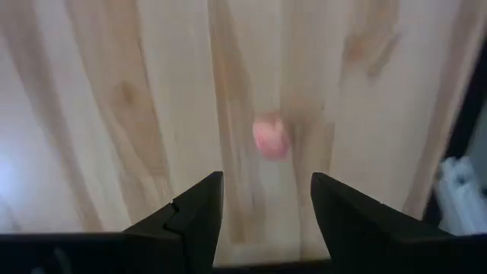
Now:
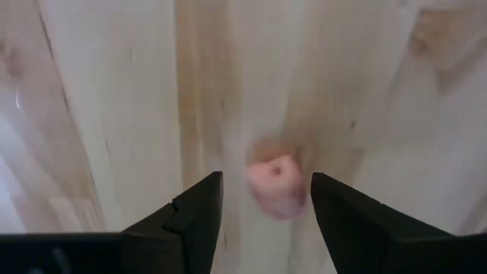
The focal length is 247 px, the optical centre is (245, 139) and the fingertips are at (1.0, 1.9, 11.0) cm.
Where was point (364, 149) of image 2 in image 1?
[334, 123]
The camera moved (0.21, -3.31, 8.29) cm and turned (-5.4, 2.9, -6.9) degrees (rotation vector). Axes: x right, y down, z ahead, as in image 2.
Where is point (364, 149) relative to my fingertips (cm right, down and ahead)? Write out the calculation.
Same point in image 1: (334, 123)
Lens distortion: small
Corrected for the turn = (334, 123) rotated by (5.4, -2.9, 6.9) degrees = (323, 110)
Shift in x = 323 - 364 = -41 px
Pixels from centre = 323 - 245 = 78 px
Depth = (focal length * move right - pixels from centre * move ahead) / shift = (247 * 0.21 - 78 * 8.29) / (-41) = (51.87 - 646.62) / (-41) = -594.75 / (-41) = 14.5 cm
Right of the camera = (x - centre x) * depth / focal length = (364 - 245) * 14.5 / 247 = 7.0 cm
Down from the camera = (y - centre y) * depth / focal length = (149 - 139) * 14.5 / 247 = 0.6 cm
From the fingertips = (right, down, depth) - fingertips = (7.0, 0.6, 14.5) - (1.0, 1.9, 11.0) = (6.0, -1.3, 3.5) cm
Between the fingers? no
